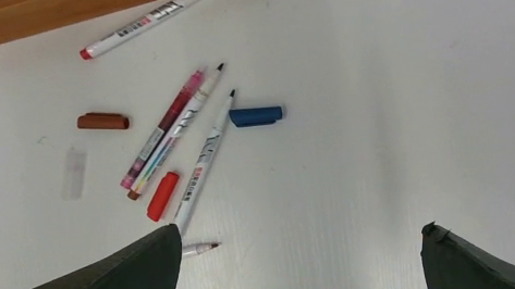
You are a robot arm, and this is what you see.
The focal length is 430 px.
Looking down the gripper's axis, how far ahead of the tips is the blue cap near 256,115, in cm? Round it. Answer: 17
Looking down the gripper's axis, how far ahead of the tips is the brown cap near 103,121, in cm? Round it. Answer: 18
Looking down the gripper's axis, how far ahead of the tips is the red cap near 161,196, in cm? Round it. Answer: 13
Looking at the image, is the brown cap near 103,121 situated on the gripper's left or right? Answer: left
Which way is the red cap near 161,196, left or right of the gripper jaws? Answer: left
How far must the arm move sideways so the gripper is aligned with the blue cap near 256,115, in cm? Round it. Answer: left by 4
